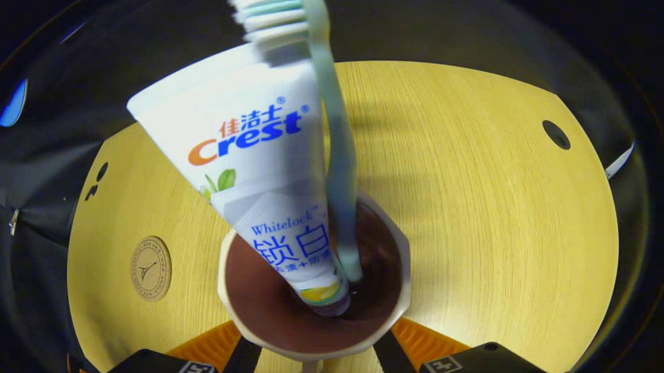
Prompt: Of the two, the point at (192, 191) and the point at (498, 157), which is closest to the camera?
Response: the point at (498, 157)

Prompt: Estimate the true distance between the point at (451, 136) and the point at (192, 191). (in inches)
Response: 11.6 in

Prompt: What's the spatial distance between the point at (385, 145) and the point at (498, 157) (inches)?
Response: 5.0 in

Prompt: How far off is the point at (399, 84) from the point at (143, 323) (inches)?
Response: 18.9 in

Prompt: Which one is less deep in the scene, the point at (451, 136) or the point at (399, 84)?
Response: the point at (451, 136)

